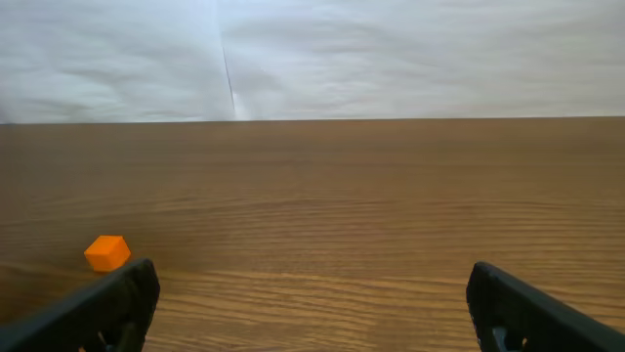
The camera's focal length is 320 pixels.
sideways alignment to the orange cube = Left: 8.2 inches.
